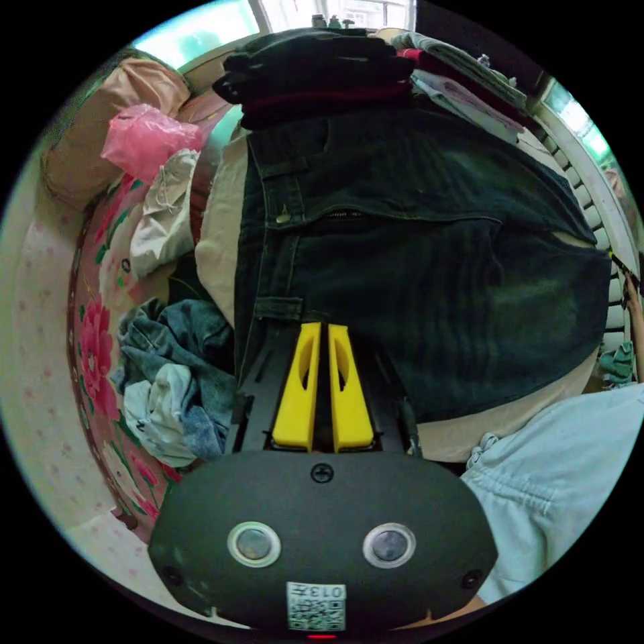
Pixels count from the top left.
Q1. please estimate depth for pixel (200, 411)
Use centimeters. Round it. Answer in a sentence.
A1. Relative to the camera, pixel (200, 411) sits at a depth of 23 centimeters.

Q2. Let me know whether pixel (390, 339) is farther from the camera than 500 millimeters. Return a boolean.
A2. false

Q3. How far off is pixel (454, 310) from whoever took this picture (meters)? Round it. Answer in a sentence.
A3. The range from the camera to pixel (454, 310) is 0.21 meters.

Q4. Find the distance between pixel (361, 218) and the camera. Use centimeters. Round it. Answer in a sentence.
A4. Seen from the camera, pixel (361, 218) lies at a depth of 22 centimeters.

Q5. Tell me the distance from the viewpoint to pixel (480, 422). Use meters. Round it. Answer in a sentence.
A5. The camera sees pixel (480, 422) at a depth of 0.22 meters.

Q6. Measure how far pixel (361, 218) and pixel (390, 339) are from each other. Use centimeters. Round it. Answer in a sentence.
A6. A string stretched from pixel (361, 218) to pixel (390, 339) would measure 16 centimeters.

